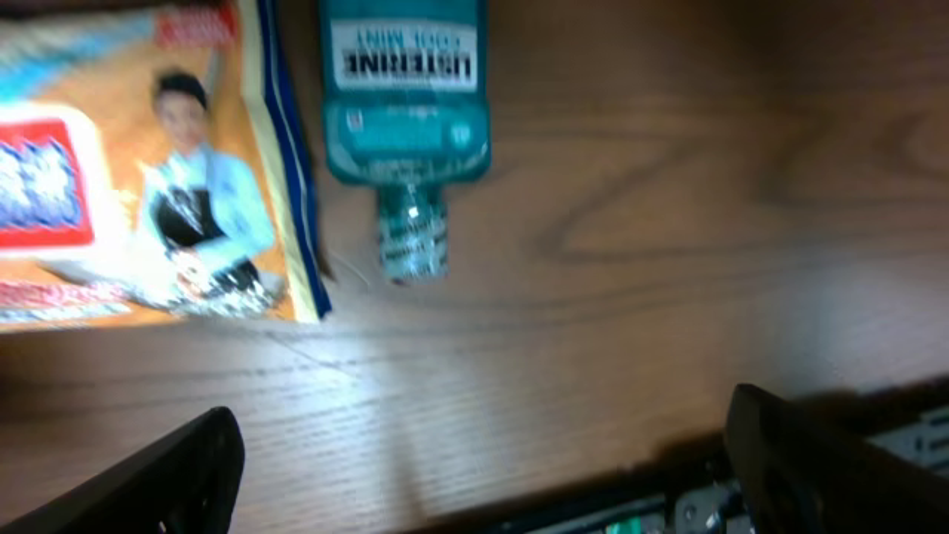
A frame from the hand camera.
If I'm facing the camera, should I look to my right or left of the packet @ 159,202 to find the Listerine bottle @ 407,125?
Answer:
left
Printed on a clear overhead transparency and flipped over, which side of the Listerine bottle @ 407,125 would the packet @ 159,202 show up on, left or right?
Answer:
right
